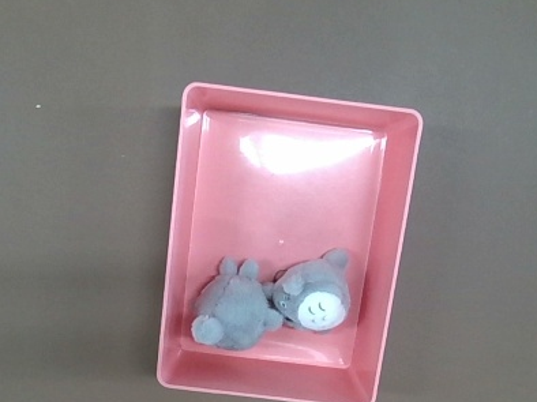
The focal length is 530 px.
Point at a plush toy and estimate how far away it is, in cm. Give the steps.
Location: (233, 311)
Edge pixels: (214, 278), (247, 348)
Size in pixels = √((247 − 214)² + (348 − 278)²) = 77 px
Real size ≈ 9.1 cm
Depth = focal length × real size ÷ size in pixels = 530 × 9.1 ÷ 77 = 62.6 cm
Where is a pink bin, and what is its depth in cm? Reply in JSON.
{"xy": [288, 177], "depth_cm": 63.2}
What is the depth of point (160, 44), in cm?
60.1
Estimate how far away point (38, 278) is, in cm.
65.4
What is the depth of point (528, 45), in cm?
59.8
